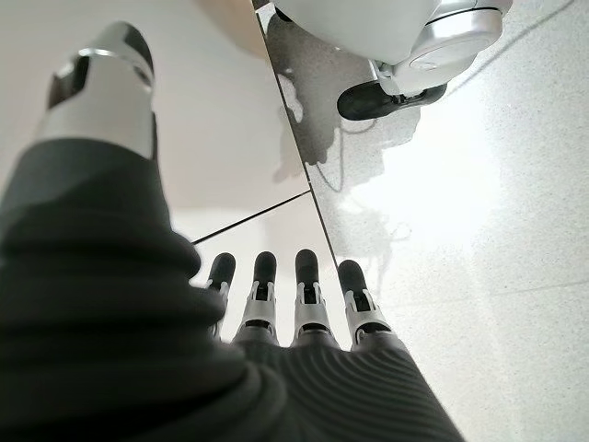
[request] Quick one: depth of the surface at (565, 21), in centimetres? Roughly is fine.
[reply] roughly 46 centimetres
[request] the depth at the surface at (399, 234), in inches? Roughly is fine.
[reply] roughly 23 inches
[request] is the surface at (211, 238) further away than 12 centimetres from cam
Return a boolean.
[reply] true
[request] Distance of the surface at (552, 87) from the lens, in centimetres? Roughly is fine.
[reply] roughly 47 centimetres
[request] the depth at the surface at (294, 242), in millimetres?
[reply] roughly 409 millimetres
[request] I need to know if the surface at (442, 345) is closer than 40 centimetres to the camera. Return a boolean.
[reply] false
